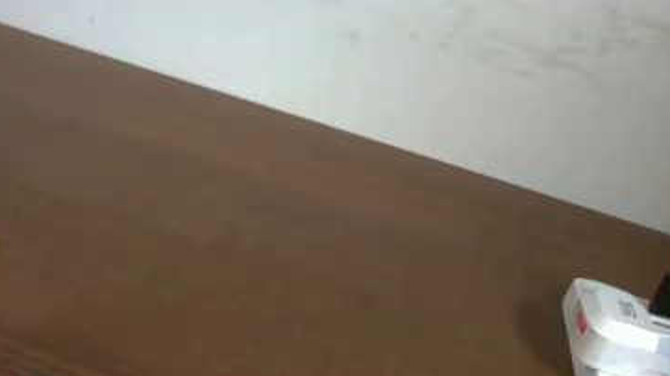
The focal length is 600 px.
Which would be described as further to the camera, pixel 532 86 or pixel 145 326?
pixel 532 86

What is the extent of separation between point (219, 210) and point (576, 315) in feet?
0.852

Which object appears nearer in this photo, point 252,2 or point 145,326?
point 145,326

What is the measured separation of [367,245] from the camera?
0.459 meters

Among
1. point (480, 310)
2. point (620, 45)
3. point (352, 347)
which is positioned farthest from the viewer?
point (620, 45)

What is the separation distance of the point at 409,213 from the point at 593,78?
0.749 feet

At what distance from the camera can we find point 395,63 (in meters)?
0.597

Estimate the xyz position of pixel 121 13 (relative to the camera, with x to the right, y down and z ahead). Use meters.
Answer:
(-0.219, -0.179, 0.628)

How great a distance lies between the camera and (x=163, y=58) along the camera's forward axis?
25.20 inches

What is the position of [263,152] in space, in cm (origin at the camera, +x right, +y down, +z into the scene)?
(-6.4, -3.2, 55.1)

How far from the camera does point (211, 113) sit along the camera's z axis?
23.40 inches

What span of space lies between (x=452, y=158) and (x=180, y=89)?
290mm

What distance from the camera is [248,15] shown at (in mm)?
604

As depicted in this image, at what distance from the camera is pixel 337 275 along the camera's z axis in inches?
16.42

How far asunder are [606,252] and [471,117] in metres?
0.184

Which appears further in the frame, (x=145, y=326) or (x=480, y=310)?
(x=480, y=310)

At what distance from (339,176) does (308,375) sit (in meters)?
0.242

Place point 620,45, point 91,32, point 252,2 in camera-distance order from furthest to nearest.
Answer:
point 91,32
point 252,2
point 620,45

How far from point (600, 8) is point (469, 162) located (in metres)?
0.192

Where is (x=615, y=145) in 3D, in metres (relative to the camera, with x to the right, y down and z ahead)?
(0.281, -0.043, 0.590)

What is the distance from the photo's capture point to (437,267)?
1.491 ft

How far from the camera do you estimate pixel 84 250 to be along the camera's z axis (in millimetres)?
375

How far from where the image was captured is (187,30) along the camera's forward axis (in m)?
0.621
